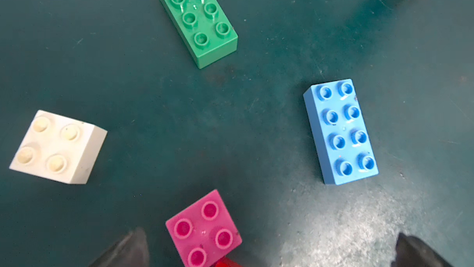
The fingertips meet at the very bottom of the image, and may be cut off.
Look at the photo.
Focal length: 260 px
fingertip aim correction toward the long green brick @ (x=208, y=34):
left: 1.7 inches; up: 1.9 inches
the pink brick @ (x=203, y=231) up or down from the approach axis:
down
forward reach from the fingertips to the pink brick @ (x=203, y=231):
1.4 inches
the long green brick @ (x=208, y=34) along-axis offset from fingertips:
4.5 inches
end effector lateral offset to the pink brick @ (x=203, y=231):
left: 1.5 inches
